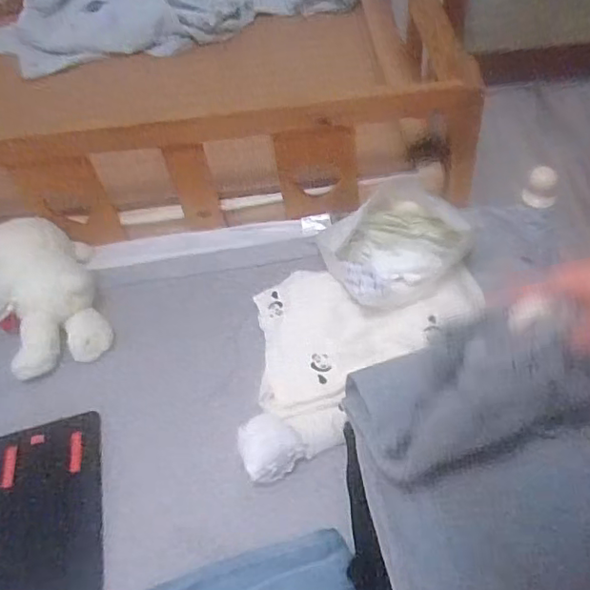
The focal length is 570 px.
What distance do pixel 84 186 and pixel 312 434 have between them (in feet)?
1.893

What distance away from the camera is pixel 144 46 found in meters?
1.403

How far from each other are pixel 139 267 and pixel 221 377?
0.269 metres

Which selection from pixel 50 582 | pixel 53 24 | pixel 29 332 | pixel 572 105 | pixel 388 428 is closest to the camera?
pixel 388 428

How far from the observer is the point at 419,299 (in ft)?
2.687

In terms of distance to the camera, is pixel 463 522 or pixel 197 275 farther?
pixel 197 275

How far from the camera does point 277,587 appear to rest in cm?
63.3

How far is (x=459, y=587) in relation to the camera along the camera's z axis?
473 millimetres

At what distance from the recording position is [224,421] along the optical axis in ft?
2.644

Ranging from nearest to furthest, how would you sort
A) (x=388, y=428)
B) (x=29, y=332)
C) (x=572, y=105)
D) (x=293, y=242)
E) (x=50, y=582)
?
(x=388, y=428)
(x=50, y=582)
(x=29, y=332)
(x=293, y=242)
(x=572, y=105)

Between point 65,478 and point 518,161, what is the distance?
1.709m

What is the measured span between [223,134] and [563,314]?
65.4 centimetres

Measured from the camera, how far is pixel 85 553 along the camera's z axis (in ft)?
2.386

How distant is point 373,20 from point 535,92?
0.753 m

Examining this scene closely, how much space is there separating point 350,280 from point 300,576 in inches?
14.72

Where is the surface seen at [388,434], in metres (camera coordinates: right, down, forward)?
(0.081, 0.120, 0.497)

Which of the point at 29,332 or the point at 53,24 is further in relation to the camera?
the point at 53,24

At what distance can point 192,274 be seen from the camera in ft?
3.163

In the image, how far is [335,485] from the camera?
28.61 inches

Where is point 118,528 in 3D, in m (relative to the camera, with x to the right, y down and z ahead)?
(-0.216, 0.287, 0.733)

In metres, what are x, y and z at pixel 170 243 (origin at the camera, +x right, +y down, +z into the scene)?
(-0.219, -0.092, 1.012)

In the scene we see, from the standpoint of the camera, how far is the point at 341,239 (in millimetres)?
829

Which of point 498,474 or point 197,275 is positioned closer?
point 498,474
